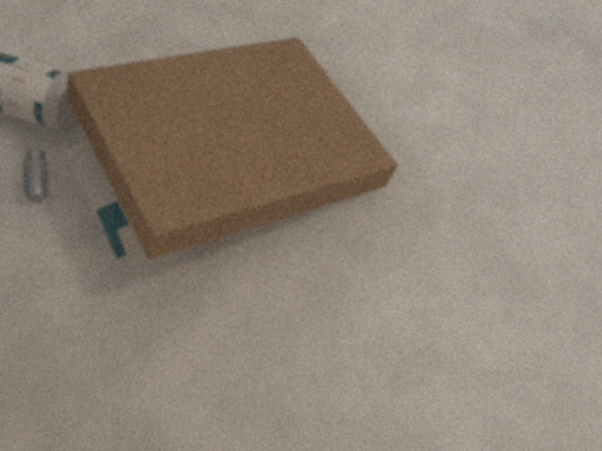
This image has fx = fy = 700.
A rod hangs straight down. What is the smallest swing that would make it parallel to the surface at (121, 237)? 1°
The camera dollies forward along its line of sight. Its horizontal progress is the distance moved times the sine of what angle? 29°
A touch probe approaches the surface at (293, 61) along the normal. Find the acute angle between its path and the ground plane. 73°
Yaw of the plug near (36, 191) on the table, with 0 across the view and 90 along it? 77°
